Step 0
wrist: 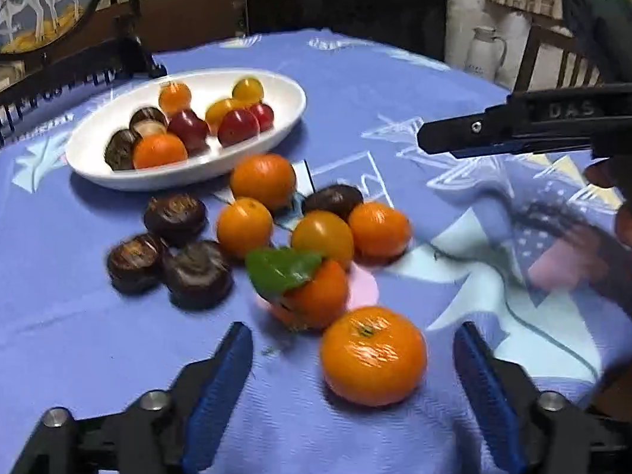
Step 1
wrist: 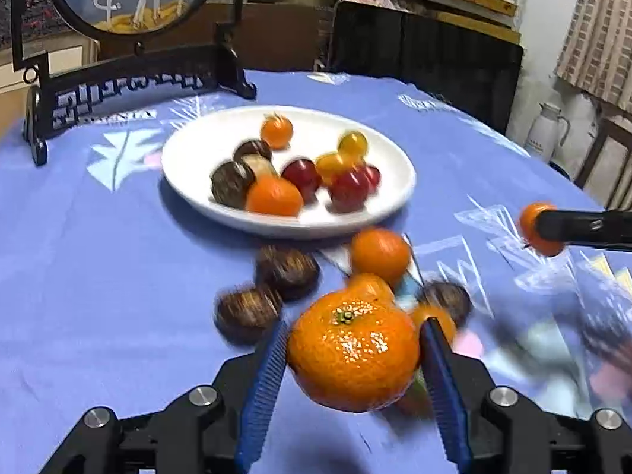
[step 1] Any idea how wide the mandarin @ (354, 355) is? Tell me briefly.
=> About 4.2 cm, judging by the image.
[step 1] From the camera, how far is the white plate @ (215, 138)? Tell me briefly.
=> Approximately 39.2 cm.
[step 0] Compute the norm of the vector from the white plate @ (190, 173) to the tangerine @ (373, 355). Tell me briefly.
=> ~19.9 cm
